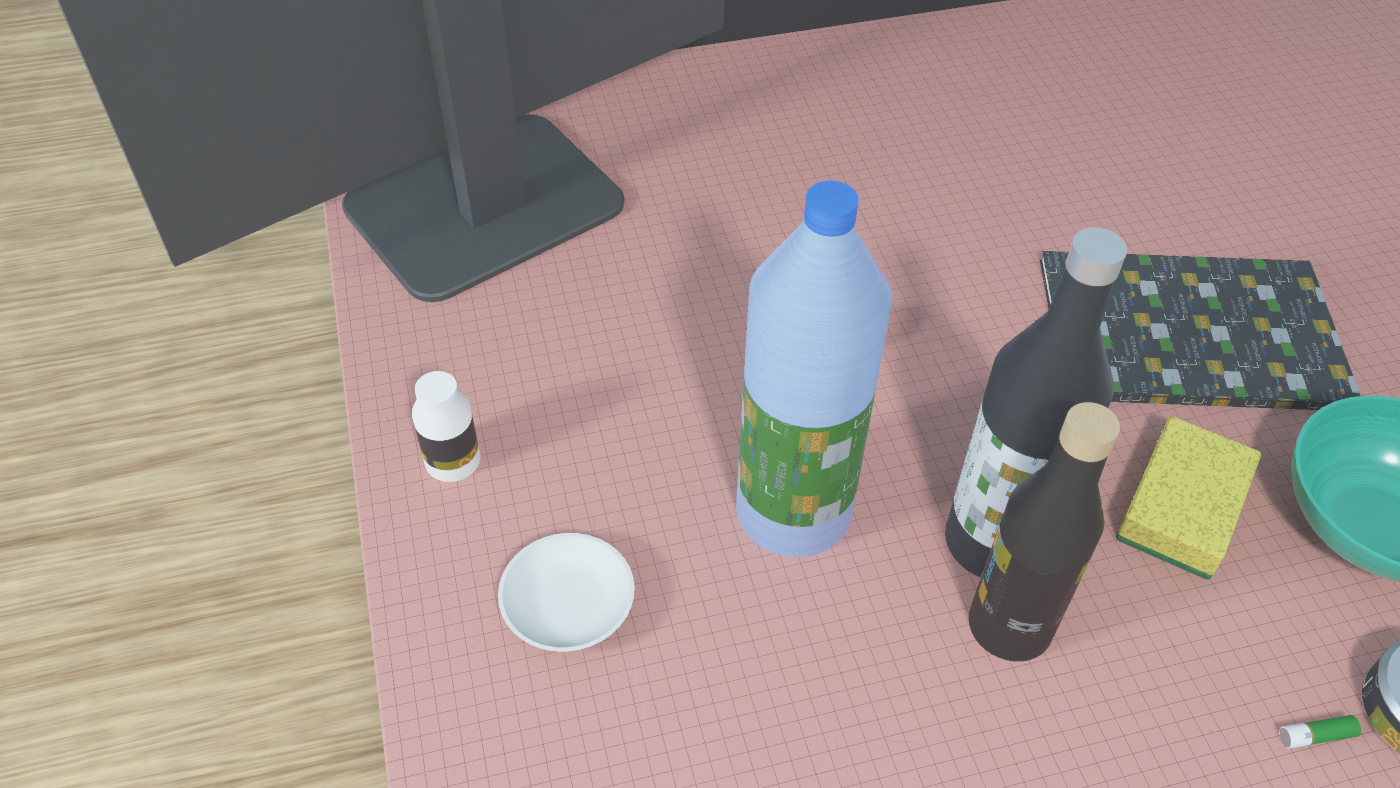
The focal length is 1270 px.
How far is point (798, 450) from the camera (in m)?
0.831
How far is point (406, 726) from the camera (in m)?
0.844
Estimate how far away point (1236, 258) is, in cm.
111.9
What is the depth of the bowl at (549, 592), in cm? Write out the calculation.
True span ≈ 9.5 cm
Edges: (498, 592), (633, 592)
Span in pixels = 633 - 498 = 135 px
Depth = focal length * true span / span in pixels = 1270 * 9.5 / 135 = 89.4 cm
